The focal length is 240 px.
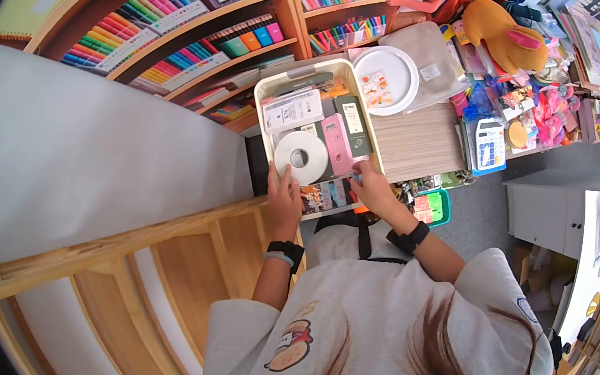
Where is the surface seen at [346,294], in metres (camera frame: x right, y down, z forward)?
(0.056, 0.135, 0.272)

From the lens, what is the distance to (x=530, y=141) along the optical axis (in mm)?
482

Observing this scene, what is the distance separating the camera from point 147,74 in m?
0.464

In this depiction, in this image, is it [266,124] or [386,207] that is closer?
[386,207]

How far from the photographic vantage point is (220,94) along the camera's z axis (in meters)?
0.758

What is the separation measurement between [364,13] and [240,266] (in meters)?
0.862

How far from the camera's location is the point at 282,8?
0.373 metres

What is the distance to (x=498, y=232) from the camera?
1.219 m

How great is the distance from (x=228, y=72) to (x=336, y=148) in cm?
40.9

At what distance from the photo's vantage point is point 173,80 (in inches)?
21.49

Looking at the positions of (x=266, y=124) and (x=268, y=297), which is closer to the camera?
(x=268, y=297)

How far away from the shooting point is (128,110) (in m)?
0.499

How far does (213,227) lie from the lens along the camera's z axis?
47.0cm

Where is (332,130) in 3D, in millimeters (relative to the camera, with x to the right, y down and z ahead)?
(72, -129, 519)

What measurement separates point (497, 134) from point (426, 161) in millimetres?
244

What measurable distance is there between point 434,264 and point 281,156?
0.400 metres

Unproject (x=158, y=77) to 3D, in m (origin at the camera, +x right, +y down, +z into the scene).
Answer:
(-0.390, -0.287, 0.503)

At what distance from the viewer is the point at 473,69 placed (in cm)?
45.6

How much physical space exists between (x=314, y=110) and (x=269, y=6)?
258mm

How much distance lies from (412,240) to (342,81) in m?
0.437
